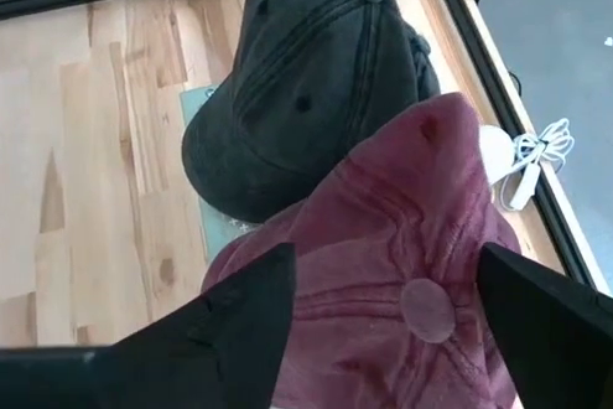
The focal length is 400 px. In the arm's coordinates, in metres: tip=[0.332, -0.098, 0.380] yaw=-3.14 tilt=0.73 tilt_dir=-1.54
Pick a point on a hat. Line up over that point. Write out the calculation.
Hat: pixel (331, 72)
Where the gripper would land: (391, 261)
Offset right in the picture: about -0.027 m
Offset up in the picture: about 0.120 m
Picture right, in the arm's axes = (cos(yaw), sin(yaw)) = (cos(-3.14), sin(-3.14)) = (-1.000, -0.002)
Picture up, in the arm's axes = (-sin(yaw), cos(yaw)) = (0.002, -1.000)
Move = offset right * picture right + offset up * picture up = -0.027 * (-1.000, -0.002) + 0.120 * (0.002, -1.000) = (0.027, -0.120) m
Goal = tip + move = (0.332, -0.098) + (0.027, -0.120) = (0.359, -0.218) m
Distance to move = sqrt(0.027^2 + (-0.120)^2) = 0.123 m
Lined up to begin with (within 0.02 m)? 0.123 >= 0.02, so no
